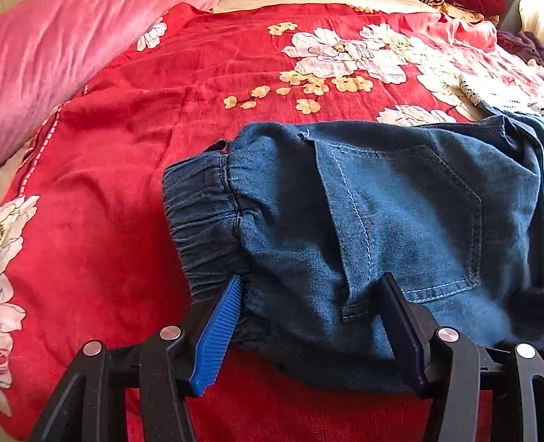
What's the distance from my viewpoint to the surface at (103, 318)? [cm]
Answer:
14.0
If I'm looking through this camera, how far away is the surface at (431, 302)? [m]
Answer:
0.119
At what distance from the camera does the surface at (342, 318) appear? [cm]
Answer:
10.5
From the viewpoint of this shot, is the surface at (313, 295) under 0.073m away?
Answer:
No
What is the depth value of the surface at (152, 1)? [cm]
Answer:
41.2
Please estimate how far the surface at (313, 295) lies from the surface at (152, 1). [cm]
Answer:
63.3
